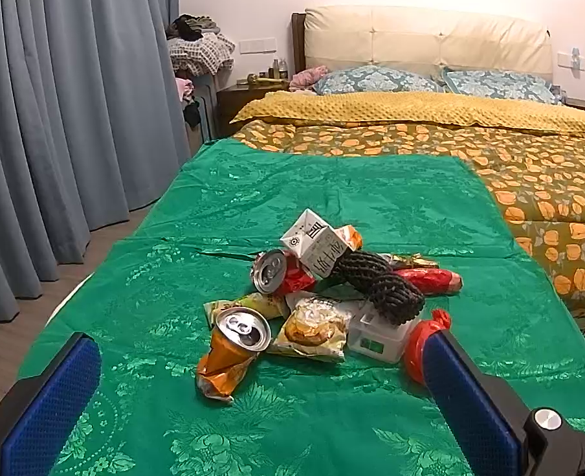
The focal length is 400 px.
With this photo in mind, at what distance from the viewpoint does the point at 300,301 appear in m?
0.424

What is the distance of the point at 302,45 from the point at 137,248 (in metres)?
2.191

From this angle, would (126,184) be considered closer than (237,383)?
No

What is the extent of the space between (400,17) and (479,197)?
6.316 feet

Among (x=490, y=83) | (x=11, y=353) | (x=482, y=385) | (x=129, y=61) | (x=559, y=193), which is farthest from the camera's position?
(x=490, y=83)

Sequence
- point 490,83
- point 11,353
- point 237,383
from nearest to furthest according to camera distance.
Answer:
point 237,383 → point 11,353 → point 490,83

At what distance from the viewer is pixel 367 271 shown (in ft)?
1.396

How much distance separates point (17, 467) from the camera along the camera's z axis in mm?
57

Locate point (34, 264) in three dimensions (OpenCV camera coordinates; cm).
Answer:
(-100.6, 11.0, 131.7)

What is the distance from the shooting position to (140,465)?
0.276 metres

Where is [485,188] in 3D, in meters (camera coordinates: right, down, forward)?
(0.395, -0.097, 0.738)

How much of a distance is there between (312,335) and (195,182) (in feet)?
1.694

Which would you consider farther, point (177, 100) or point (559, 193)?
point (177, 100)

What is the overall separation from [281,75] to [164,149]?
3.395 ft

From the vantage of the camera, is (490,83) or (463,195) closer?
(463,195)

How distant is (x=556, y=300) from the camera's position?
431 millimetres

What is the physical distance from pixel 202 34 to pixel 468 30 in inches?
66.44

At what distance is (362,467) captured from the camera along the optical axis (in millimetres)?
278

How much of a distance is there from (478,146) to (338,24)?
5.217ft

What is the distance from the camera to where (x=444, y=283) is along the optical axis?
475 mm

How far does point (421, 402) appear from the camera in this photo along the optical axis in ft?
1.087

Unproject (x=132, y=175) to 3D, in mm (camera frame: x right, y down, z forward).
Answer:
(-793, -310, 1852)

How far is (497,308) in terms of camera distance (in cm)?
44.5
